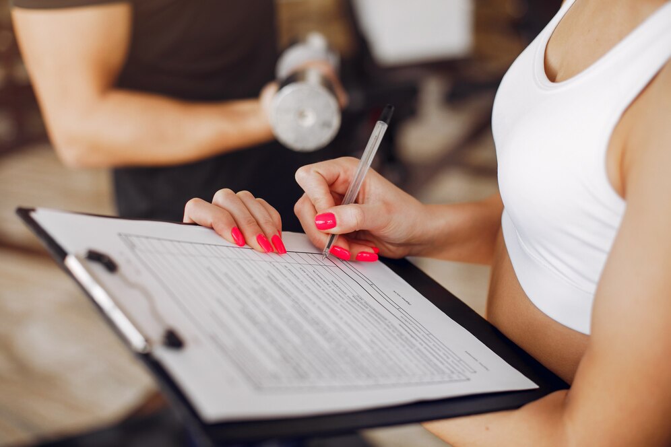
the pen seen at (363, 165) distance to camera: 0.606 metres
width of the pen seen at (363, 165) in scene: 0.008 metres
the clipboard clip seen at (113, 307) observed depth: 0.469 metres
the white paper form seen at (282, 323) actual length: 0.321 metres
